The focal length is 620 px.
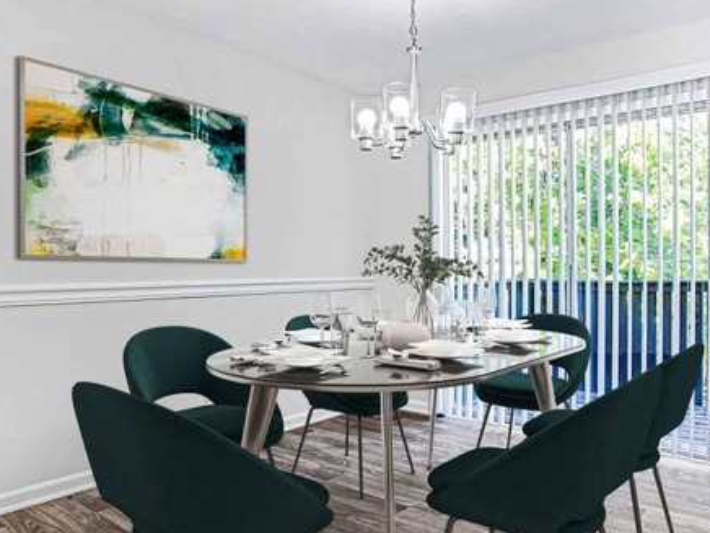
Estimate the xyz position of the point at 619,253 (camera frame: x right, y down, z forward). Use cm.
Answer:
(149, -7, 359)

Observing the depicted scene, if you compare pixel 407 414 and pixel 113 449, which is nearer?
pixel 113 449

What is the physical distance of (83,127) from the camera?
2825mm

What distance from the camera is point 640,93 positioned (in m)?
3.55

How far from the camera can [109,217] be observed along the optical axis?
9.65ft

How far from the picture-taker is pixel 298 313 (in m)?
4.04

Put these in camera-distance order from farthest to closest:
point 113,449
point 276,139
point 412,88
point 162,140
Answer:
1. point 276,139
2. point 162,140
3. point 412,88
4. point 113,449

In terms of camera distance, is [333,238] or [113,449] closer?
[113,449]

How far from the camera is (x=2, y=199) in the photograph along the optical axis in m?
2.56

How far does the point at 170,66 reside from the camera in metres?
3.24

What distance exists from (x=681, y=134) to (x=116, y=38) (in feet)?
9.75

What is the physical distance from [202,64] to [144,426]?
2695 millimetres

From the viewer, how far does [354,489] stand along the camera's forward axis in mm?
2868

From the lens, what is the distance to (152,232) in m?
3.13

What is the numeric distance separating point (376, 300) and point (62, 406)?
164cm

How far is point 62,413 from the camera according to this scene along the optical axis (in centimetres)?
277

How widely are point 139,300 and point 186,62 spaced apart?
51.2 inches

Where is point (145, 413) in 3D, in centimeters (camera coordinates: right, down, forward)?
(-40, 28, 115)

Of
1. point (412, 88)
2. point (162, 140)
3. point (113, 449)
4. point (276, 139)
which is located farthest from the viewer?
point (276, 139)

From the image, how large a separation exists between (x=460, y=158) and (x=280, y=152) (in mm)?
1229

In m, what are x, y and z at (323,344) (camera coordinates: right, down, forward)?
(-0.11, 0.26, 2.04)

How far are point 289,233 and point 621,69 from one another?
2156 millimetres

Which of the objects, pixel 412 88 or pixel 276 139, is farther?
pixel 276 139
